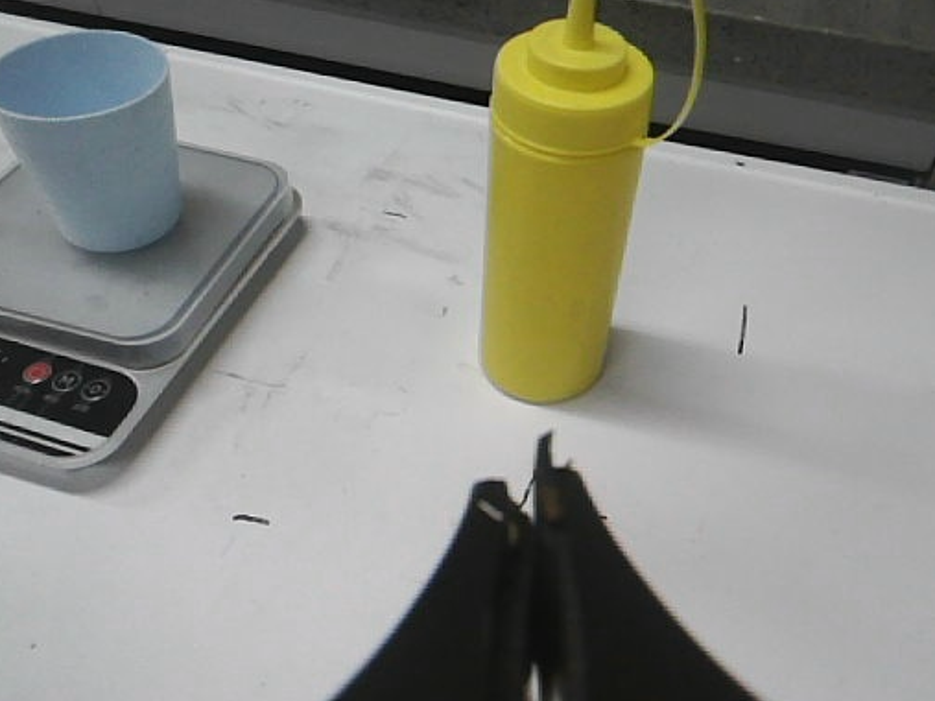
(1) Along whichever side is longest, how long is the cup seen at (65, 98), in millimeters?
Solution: I'd say 101 mm.
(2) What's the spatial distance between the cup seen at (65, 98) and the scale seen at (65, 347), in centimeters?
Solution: Approximately 11.7 cm.
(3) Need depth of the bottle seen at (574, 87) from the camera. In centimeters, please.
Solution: Approximately 32.9 cm.
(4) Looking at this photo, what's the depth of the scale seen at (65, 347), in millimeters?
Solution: The camera is 411 mm from the scale seen at (65, 347).
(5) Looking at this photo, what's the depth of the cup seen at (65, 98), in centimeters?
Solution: Approximately 42.7 cm.
